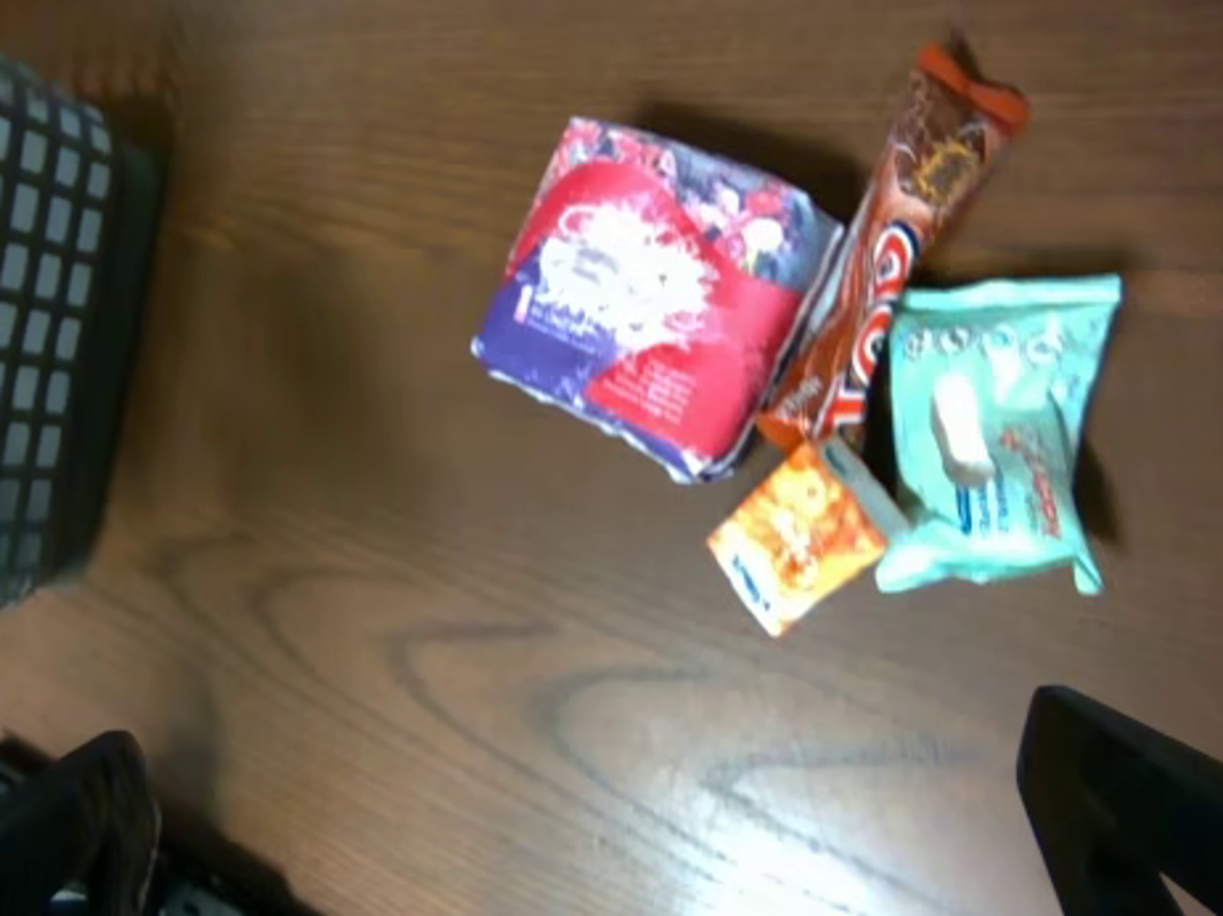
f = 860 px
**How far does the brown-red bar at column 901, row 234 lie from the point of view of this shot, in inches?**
13.2 inches

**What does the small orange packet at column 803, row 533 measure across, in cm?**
5.0 centimetres

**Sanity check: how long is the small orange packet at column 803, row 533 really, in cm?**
7.4 centimetres

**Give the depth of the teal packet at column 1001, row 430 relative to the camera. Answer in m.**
0.312 metres

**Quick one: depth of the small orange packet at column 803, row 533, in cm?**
33.3 centimetres

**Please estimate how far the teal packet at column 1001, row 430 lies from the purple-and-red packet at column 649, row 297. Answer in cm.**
14.3 centimetres

